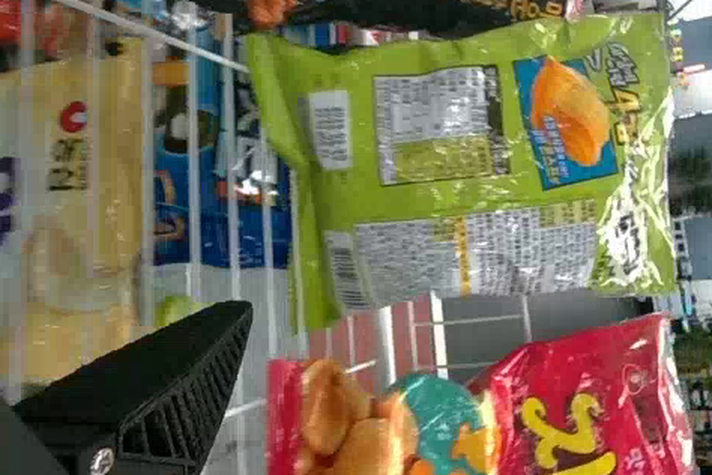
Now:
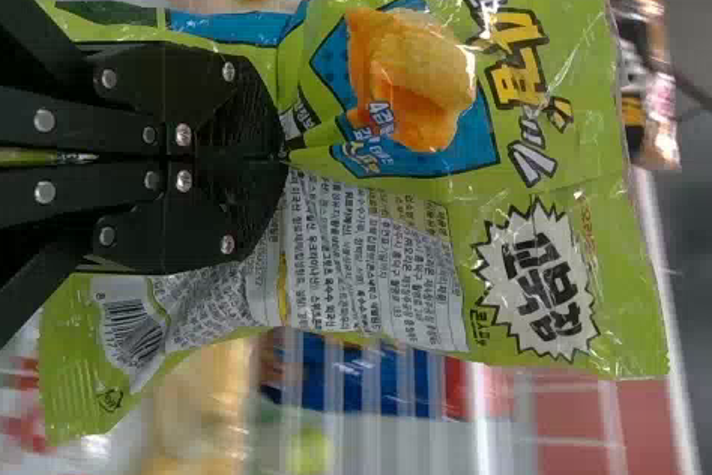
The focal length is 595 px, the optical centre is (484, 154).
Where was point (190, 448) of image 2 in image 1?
[75, 299]
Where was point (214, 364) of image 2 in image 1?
[103, 212]
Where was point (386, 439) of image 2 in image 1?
[284, 293]
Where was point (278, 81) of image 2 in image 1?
moved
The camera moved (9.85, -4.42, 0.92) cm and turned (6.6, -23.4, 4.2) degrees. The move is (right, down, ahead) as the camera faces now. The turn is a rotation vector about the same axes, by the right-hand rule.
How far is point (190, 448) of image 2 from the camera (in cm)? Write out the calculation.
Match in image 1: (75, 299)
Lens distortion: small
Without the rotation = (75, 299) rotated by (-6.6, 23.4, -4.2) degrees = (372, 363)
Parallax in x = 372 - 190 = 182 px
Pixels from centre = 372 - 484 = -112 px
Depth = (focal length * move right - pixels from centre * move ahead) / parallax = (595 * 9.85 - (-112) * 0.92) / 182 = (5860.75 - (-103.04)) / 182 = 5963.79 / 182 = 32.8 cm
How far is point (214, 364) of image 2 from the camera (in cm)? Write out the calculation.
Match in image 1: (103, 212)
Lens distortion: small
Without the rotation = (103, 212) rotated by (-6.6, 23.4, -4.2) degrees = (390, 285)
Parallax in x = 390 - 214 = 176 px
Pixels from centre = 390 - 484 = -94 px
Depth = (focal length * move right - pixels from centre * move ahead) / parallax = (595 * 9.85 - (-94) * 0.92) / 176 = (5860.75 - (-86.48)) / 176 = 5947.23 / 176 = 33.8 cm
